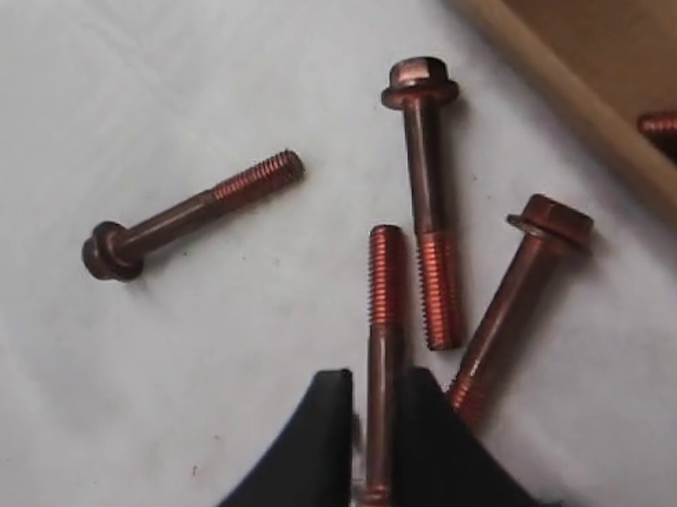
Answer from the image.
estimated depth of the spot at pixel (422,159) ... 155 millimetres
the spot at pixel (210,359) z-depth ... 191 millimetres
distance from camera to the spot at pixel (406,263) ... 166 millimetres
